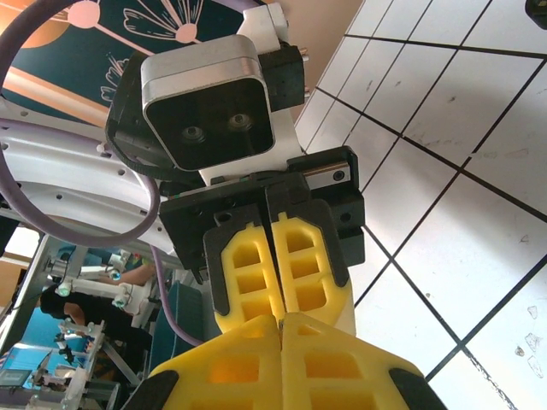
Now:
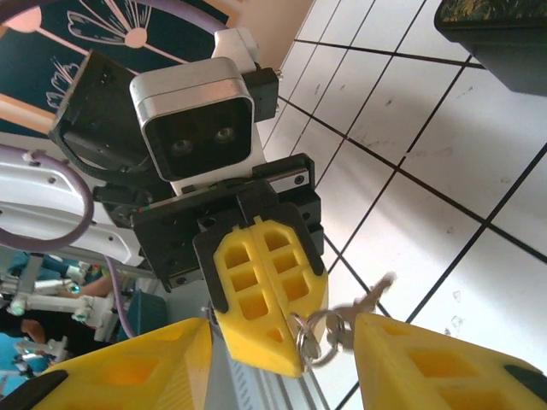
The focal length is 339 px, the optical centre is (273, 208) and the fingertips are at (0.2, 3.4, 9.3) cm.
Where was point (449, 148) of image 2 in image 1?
[524, 149]
